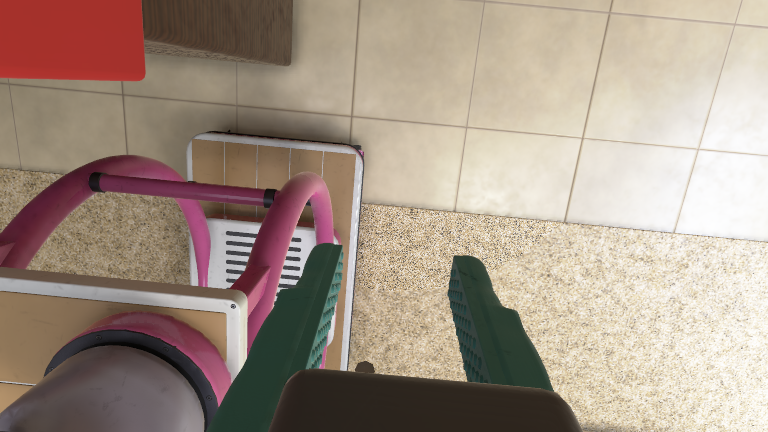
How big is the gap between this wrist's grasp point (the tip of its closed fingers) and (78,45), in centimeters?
39.2

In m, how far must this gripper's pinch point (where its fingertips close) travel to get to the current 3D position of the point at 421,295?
1.382

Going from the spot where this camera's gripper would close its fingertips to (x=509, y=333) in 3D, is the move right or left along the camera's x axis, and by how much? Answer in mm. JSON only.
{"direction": "right", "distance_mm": 28}

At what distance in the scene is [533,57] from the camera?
1304mm

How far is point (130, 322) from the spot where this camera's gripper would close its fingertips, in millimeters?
369

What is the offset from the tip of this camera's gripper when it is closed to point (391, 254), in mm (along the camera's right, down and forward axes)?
(21, 109, 1314)

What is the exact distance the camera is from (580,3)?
1.259 meters

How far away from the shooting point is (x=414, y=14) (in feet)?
4.208

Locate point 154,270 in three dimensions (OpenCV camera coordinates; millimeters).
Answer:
(-798, 189, 1529)

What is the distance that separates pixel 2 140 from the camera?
143.0 centimetres

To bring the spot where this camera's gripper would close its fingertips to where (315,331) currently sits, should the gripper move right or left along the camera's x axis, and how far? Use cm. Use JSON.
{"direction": "left", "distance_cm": 2.2}

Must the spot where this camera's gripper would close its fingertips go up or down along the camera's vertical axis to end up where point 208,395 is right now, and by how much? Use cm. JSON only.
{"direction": "down", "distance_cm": 15.4}

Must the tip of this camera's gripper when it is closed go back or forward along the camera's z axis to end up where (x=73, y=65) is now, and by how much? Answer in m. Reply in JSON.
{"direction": "forward", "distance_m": 0.218}

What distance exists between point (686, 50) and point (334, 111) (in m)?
1.053

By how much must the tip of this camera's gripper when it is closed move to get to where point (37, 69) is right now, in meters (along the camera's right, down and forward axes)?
(-0.279, -0.136, 0.181)

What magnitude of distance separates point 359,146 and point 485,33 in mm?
496

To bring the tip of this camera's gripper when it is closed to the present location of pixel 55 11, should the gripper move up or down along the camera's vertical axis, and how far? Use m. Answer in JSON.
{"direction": "up", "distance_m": 0.188}

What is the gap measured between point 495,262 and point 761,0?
1057mm

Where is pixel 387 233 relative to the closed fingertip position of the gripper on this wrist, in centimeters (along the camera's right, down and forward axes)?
(0.7, 3.8, 129.4)

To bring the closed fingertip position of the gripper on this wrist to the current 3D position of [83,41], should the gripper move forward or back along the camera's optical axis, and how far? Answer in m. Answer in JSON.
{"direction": "forward", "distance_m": 0.227}
